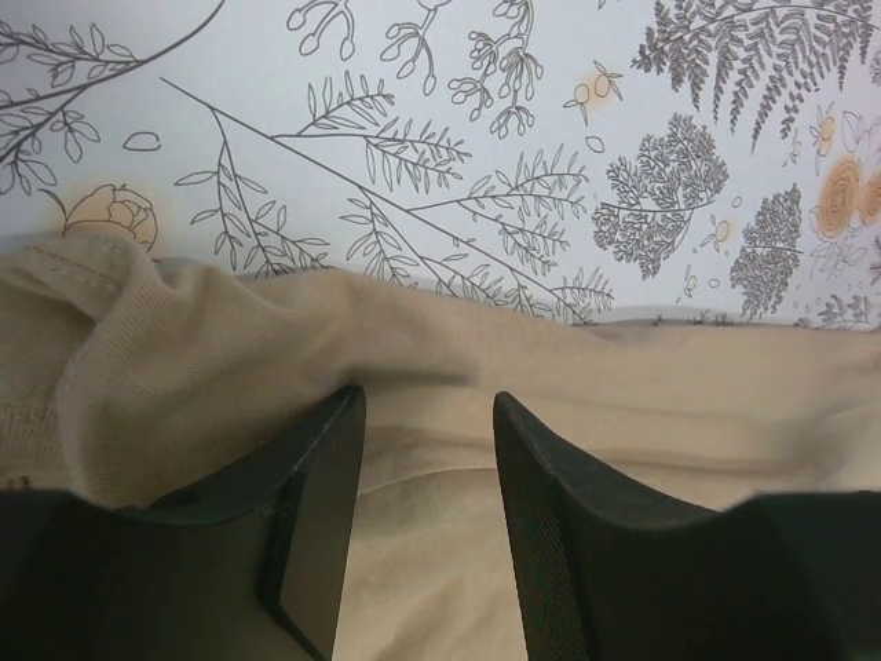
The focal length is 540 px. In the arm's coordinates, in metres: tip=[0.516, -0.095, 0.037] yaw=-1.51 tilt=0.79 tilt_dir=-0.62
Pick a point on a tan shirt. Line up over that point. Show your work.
Tan shirt: pixel (145, 378)
Going straight down, the gripper lands at: (408, 390)
Offset right in the image ≈ -0.067 m
Offset up in the image ≈ 0.019 m
Image right, in the arm's axes = (cos(yaw), sin(yaw)) = (cos(-1.51), sin(-1.51)) = (0.061, -0.998)
Image up, in the arm's axes = (-sin(yaw), cos(yaw)) = (0.998, 0.061)
Move = offset right × image right + offset up × image up = -0.067 × (0.061, -0.998) + 0.019 × (0.998, 0.061) = (0.015, 0.068) m
Goal = tip + move = (0.516, -0.095) + (0.015, 0.068) = (0.531, -0.027) m
Distance to move = √(0.015² + 0.068²) = 0.070 m
Lined up before the move (within 0.02 m)? 0.070 ≥ 0.02, so no
